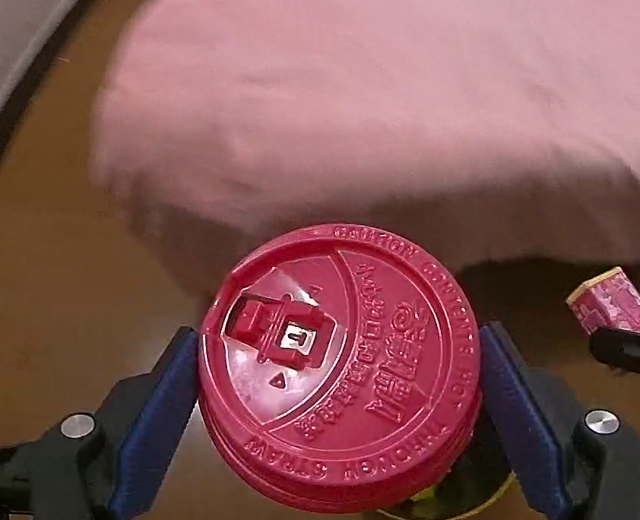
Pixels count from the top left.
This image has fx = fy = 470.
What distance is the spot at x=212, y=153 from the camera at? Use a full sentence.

The depth at the spot at x=212, y=153 is 465 millimetres.

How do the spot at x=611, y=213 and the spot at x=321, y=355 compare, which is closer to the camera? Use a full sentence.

Out of the spot at x=611, y=213 and the spot at x=321, y=355, closest to the camera is the spot at x=321, y=355.

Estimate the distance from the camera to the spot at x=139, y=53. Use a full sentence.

In this image, the depth of the spot at x=139, y=53 is roughly 505 millimetres.

